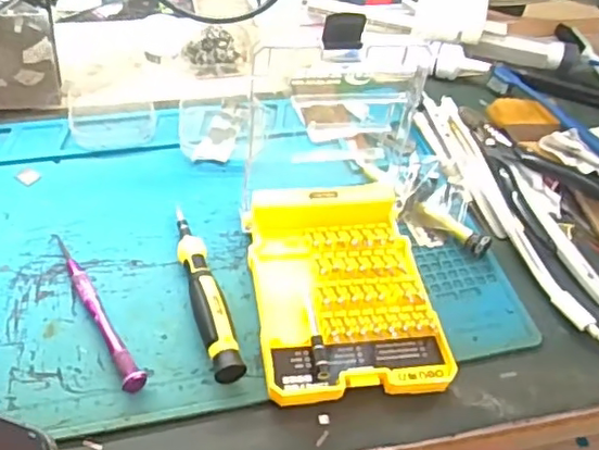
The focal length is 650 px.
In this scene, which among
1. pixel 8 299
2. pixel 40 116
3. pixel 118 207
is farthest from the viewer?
pixel 40 116

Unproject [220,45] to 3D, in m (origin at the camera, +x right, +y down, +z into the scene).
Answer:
(-0.070, -0.158, 0.554)

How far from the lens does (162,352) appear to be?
37.3 centimetres

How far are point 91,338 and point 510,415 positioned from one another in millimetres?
240

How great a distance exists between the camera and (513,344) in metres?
0.403

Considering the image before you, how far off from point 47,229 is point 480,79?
38.5cm

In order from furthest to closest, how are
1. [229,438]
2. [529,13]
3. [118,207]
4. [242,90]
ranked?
[529,13], [242,90], [118,207], [229,438]

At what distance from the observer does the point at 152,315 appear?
0.388 m

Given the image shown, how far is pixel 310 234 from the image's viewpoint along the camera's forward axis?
16.60 inches

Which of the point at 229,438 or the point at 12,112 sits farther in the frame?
the point at 12,112

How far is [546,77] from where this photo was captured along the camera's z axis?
1.912 ft

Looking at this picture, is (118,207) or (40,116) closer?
(118,207)

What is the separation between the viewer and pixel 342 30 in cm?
35.9

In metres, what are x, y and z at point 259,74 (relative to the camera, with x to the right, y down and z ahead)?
(-0.035, -0.129, 0.547)

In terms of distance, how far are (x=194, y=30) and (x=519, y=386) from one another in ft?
1.284

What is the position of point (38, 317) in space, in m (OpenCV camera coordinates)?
(-0.154, 0.054, 0.375)

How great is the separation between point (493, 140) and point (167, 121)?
24.9 cm

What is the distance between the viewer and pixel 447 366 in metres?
0.373

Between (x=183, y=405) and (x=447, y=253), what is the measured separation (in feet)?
0.659

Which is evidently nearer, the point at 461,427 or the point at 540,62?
the point at 461,427

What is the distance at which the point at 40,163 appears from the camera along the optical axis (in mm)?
452

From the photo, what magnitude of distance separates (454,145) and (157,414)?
0.296 meters

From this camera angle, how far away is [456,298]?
421mm
